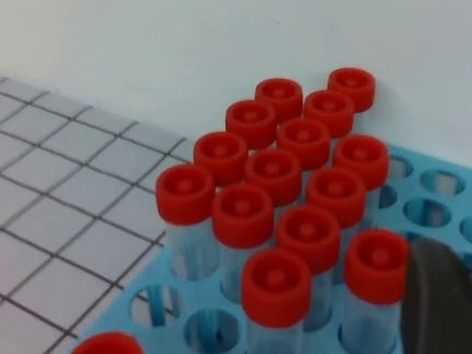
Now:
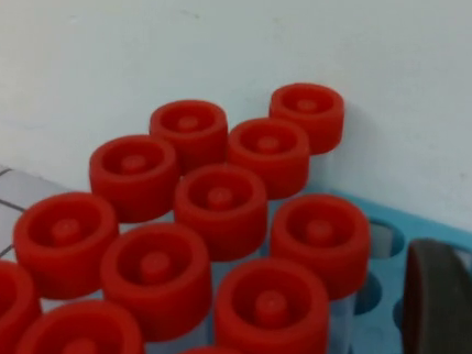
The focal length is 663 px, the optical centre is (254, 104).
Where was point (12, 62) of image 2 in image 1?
[148, 47]
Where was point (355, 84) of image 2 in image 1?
[383, 67]
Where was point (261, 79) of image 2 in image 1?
[321, 63]
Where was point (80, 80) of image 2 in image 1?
[196, 61]
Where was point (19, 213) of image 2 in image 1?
[150, 151]
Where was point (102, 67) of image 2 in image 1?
[212, 53]
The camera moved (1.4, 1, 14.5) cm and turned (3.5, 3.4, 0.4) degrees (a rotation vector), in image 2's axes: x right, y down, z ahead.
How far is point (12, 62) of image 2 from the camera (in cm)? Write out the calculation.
In image 1: (148, 47)
Lens distortion: small
Corrected for the turn = (148, 47) rotated by (-3.5, -3.4, -0.4) degrees = (107, 88)
Parallax in x = 107 - 12 = 95 px
Pixels from centre = 107 - 254 = -147 px
Depth = (focal length * move right - pixels from centre * move ahead) / parallax = (663 * 1.4 - (-147) * 14.5) / 95 = (928.2 - (-2131.5)) / 95 = 3059.7 / 95 = 32.2 cm
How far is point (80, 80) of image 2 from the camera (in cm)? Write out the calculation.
In image 1: (196, 61)
Lens distortion: small
Corrected for the turn = (196, 61) rotated by (-3.5, -3.4, -0.4) degrees = (156, 102)
Parallax in x = 156 - 80 = 76 px
Pixels from centre = 156 - 254 = -98 px
Depth = (focal length * move right - pixels from centre * move ahead) / parallax = (663 * 1.4 - (-98) * 14.5) / 76 = (928.2 - (-1421)) / 76 = 2349.2 / 76 = 30.9 cm
